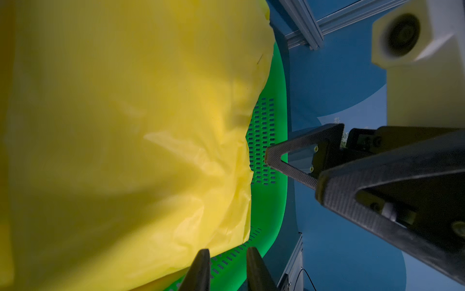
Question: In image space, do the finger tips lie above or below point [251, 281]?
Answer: above

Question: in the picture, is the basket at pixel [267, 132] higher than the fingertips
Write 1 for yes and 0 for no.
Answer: 1

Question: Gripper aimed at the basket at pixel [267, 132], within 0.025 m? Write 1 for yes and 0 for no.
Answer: 0

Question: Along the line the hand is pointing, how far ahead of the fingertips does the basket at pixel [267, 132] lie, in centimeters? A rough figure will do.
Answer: 18

